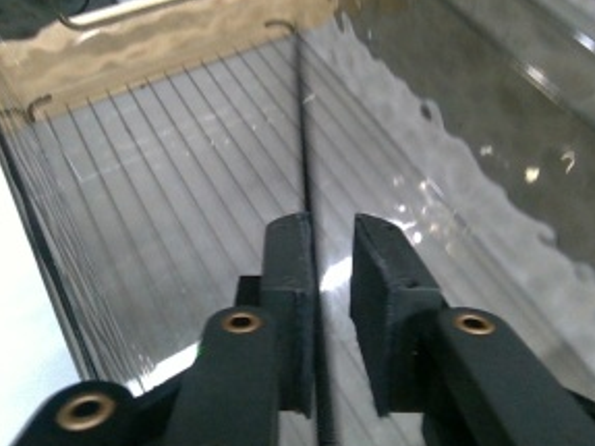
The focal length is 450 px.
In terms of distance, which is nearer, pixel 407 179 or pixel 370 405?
pixel 370 405

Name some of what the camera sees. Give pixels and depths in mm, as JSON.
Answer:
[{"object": "black chopstick", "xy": [307, 183], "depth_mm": 207}]

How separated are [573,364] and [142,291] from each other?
172 mm

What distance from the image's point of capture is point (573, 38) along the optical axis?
15.8 centimetres

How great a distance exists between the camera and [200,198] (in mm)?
199

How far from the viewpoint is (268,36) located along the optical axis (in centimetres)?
25.5

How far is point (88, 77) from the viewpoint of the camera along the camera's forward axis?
224 millimetres

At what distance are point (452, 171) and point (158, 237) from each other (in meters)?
0.13

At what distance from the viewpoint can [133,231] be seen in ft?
0.62

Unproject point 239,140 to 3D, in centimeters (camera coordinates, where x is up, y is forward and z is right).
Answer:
(4.0, 21.7, -2.8)

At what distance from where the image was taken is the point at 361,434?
0.518 ft

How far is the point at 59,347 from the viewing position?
0.16 m

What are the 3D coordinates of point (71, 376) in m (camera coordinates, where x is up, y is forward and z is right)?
(-0.055, 0.160, -0.081)

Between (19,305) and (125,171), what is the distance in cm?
7.1

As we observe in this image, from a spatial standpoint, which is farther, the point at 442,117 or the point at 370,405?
the point at 442,117

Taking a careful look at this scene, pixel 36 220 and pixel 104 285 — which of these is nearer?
pixel 36 220

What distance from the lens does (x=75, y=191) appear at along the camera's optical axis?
19.7cm
